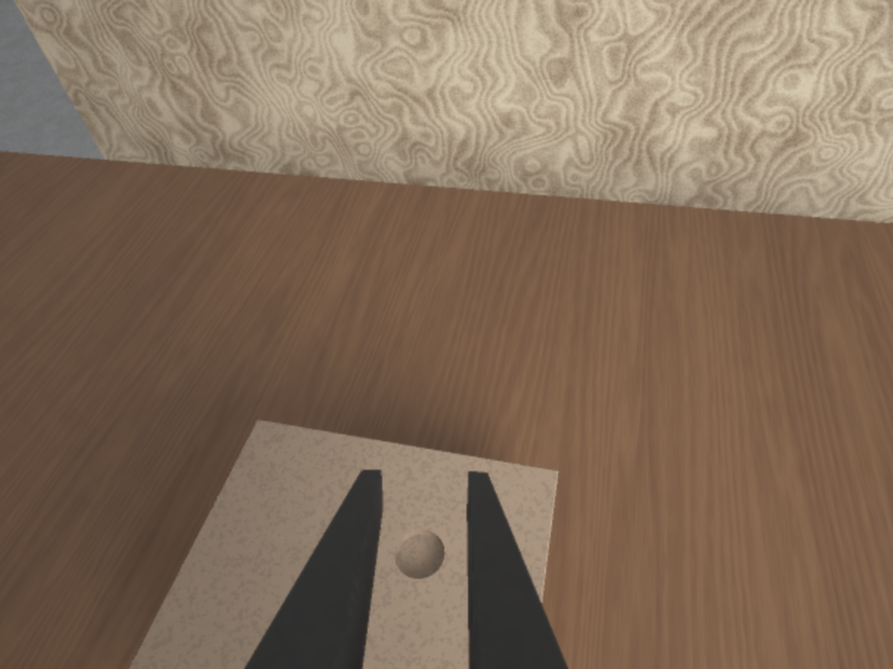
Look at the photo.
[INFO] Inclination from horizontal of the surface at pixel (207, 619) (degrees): 0
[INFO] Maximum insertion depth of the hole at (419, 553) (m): 0.004
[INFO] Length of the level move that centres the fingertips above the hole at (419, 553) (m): 0.015
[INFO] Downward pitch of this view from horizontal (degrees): 48
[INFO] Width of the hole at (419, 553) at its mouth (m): 0.016
